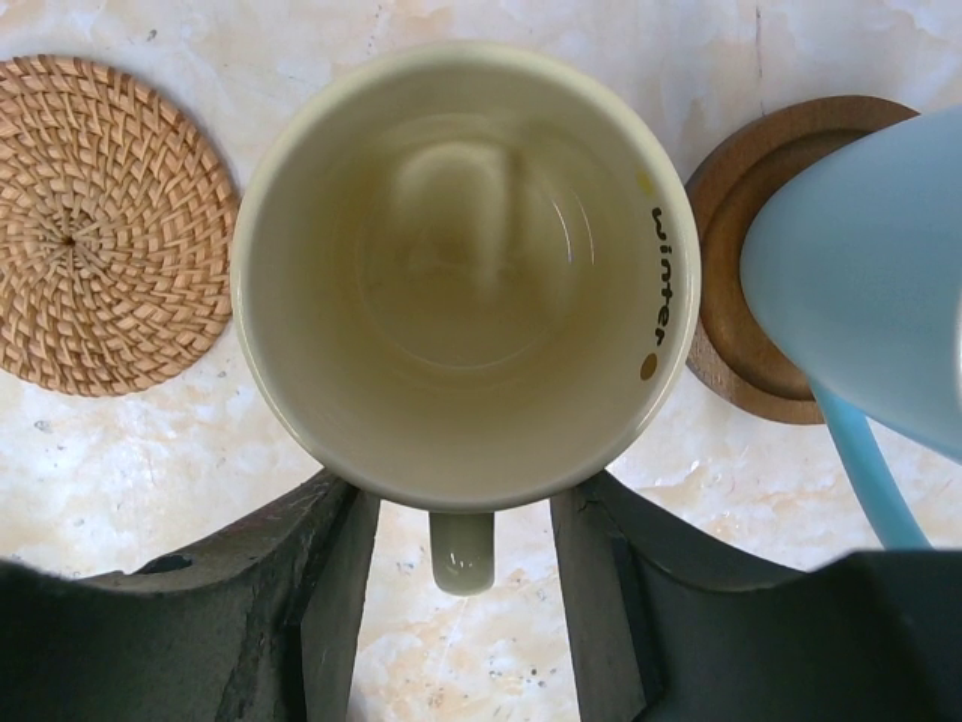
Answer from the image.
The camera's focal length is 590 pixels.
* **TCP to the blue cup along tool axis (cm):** 2.0
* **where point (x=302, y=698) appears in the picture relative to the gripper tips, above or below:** below
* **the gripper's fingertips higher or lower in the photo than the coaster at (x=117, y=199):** lower
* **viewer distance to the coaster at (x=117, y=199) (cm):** 18.6
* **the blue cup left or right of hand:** right
